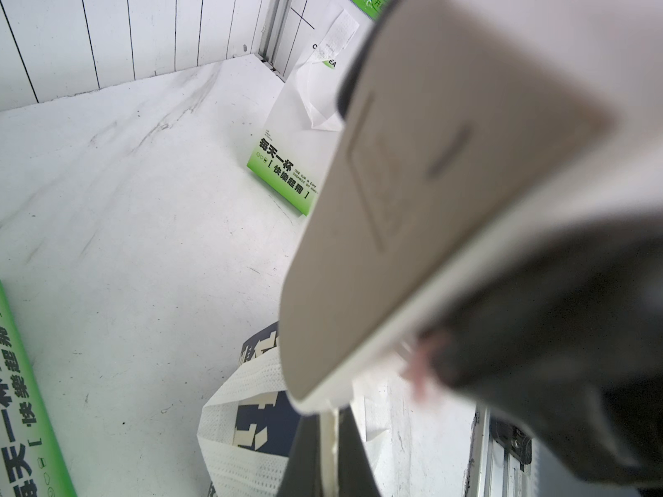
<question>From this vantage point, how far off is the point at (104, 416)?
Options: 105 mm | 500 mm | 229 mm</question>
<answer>229 mm</answer>
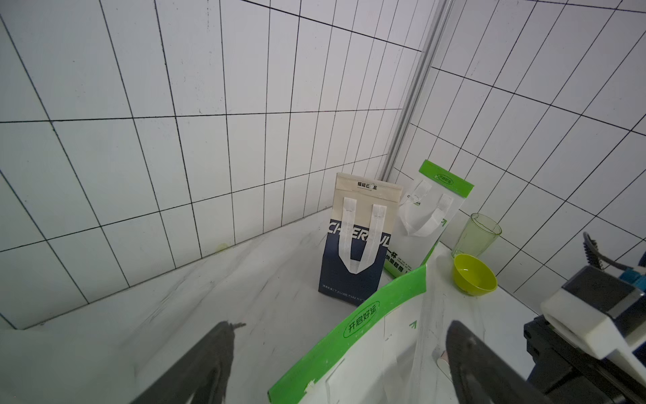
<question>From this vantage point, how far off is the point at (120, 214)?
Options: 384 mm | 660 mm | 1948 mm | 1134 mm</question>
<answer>384 mm</answer>
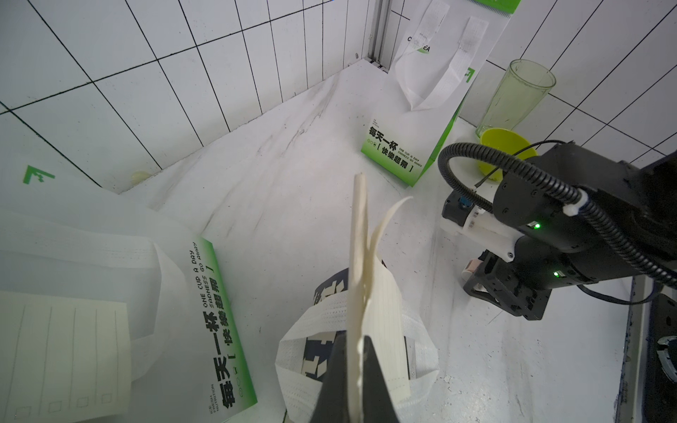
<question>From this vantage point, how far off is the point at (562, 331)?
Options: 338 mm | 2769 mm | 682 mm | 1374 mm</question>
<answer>338 mm</answer>
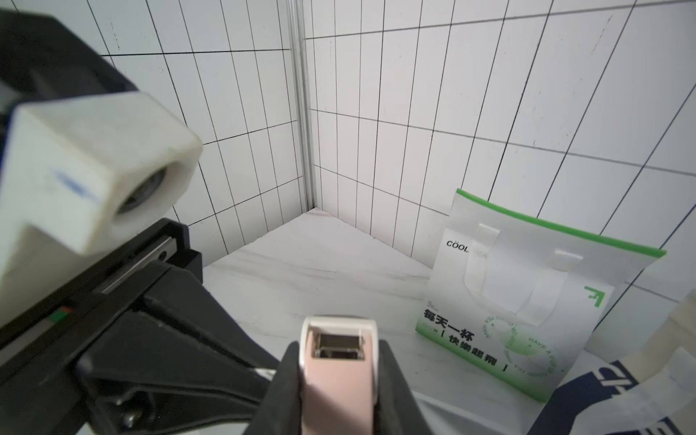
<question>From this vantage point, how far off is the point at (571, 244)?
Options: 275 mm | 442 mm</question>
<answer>275 mm</answer>
